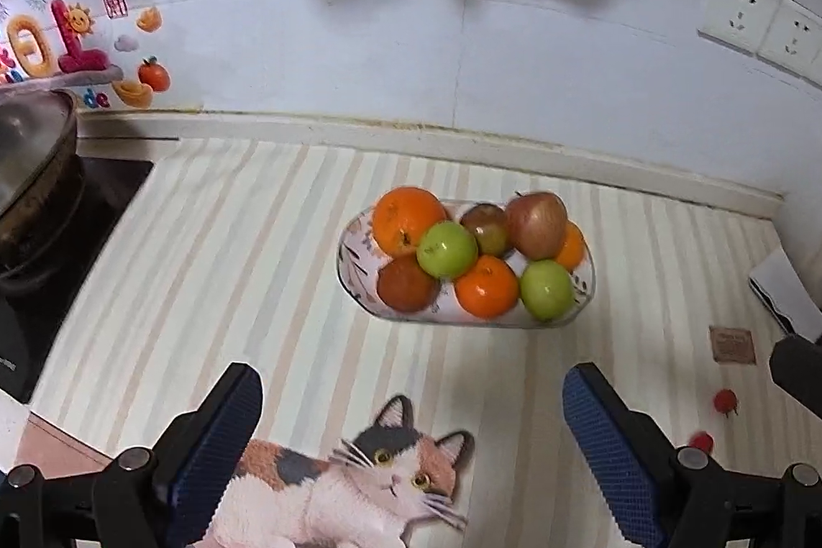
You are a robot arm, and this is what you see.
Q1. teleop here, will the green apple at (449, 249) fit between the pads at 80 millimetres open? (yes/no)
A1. Yes

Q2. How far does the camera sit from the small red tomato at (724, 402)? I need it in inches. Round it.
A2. 14 inches

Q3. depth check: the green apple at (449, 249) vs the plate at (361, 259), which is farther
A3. The plate

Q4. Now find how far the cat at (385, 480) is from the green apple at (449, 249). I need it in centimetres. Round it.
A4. 21 centimetres

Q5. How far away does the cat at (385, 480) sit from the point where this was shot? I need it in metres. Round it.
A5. 0.35 metres

